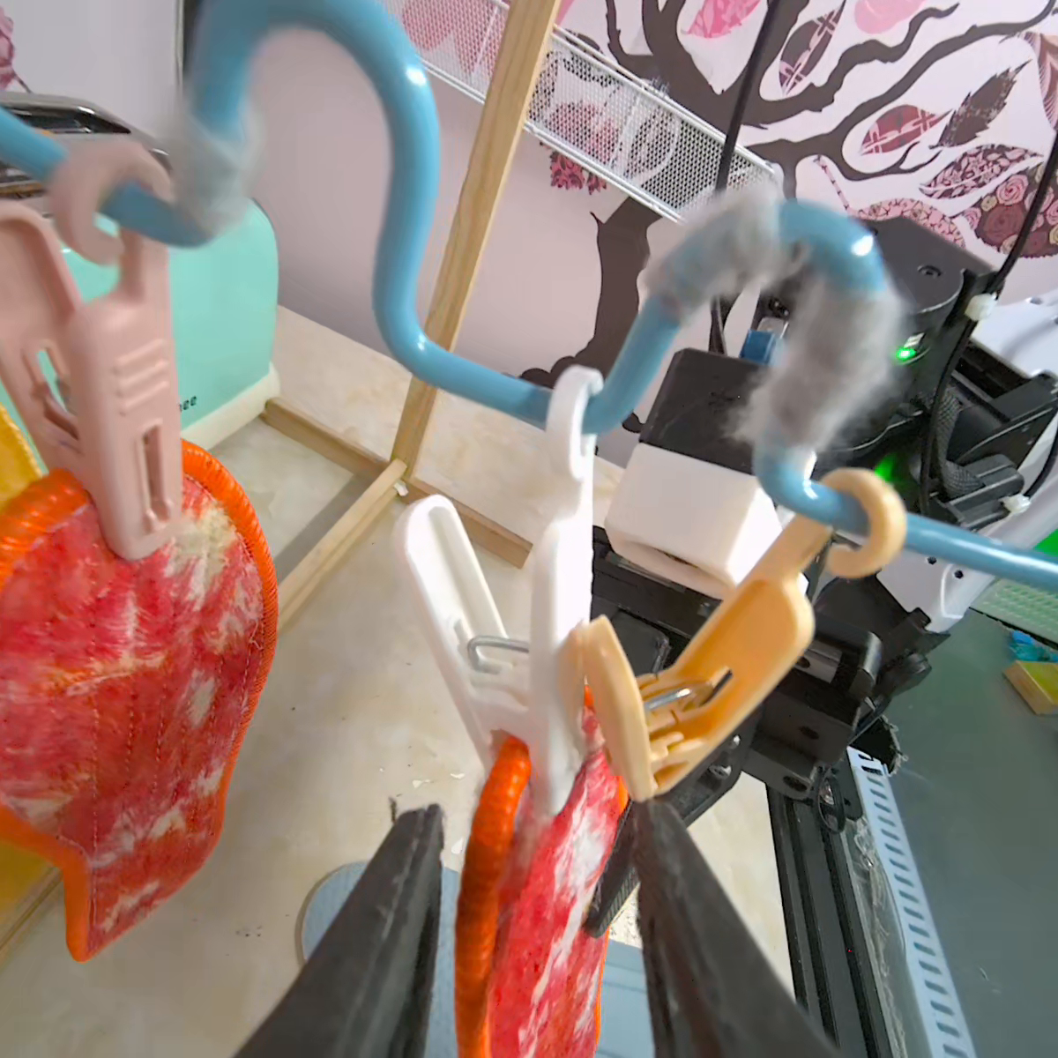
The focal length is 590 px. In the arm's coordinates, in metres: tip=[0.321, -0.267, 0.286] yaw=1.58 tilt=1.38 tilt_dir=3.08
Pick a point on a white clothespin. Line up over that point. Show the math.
White clothespin: pixel (518, 696)
Where the gripper would land: (519, 855)
Error right in the image ~ -0.007 m
Error up in the image ~ 0.014 m
Image right, in the arm's axes = (cos(yaw), sin(yaw)) = (cos(1.58), sin(1.58)) = (-0.009, 1.000)
Image up, in the arm's axes = (-sin(yaw), cos(yaw)) = (-1.000, -0.009)
Move = error right * image right + error up * image up = -0.007 * (-0.009, 1.000) + 0.014 * (-1.000, -0.009) = (-0.014, -0.007) m
Target = tip + move = (0.321, -0.267) + (-0.014, -0.007) = (0.307, -0.274) m
Distance to move = sqrt((-0.014)**2 + (-0.007)**2) = 0.016 m
Already lined up (within 0.02 m)? 0.016 < 0.02, so yes
